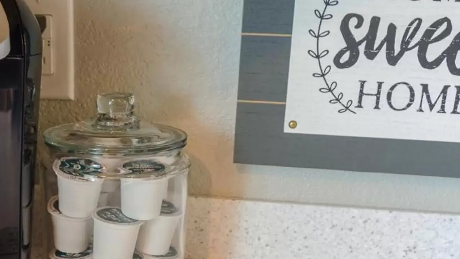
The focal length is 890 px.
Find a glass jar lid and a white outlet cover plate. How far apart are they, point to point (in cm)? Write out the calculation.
Glass jar lid: pixel (115, 131), depth ≈ 82.9 cm
White outlet cover plate: pixel (59, 37), depth ≈ 89.6 cm
Difference across the image ≈ 11.4 cm
Depth difference = 89.6 − 82.9 = 6.7 cm
Distance = √(difference across the image² + depth difference²) = √(11.4² + 6.7²) = 13.2 cm
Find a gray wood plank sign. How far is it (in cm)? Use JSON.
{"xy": [433, 27], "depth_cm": 83.7}
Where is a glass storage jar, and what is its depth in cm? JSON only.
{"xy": [114, 211], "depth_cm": 82.1}
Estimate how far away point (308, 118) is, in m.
0.882
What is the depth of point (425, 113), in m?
0.861
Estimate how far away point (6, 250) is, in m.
0.794
